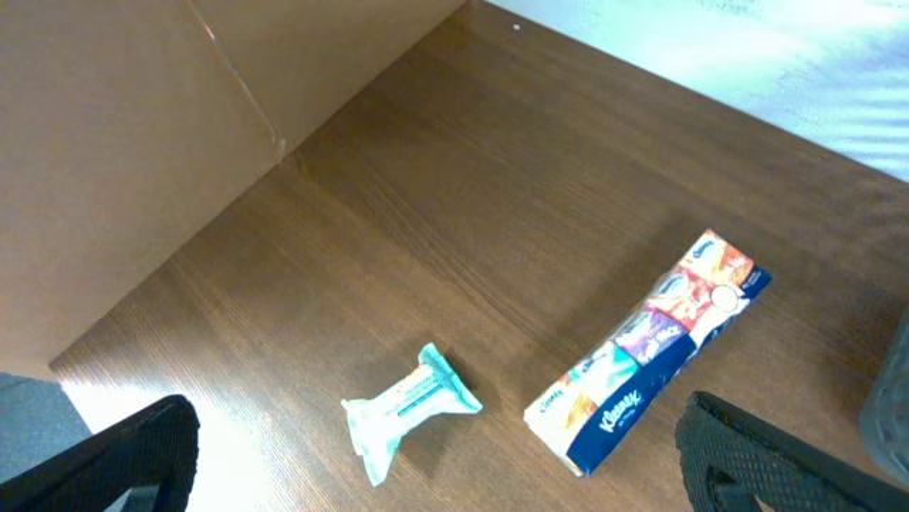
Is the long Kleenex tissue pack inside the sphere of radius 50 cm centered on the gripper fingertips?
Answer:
Yes.
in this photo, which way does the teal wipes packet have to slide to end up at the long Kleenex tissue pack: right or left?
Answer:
Right.
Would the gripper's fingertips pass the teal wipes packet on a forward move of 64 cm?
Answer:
Yes.
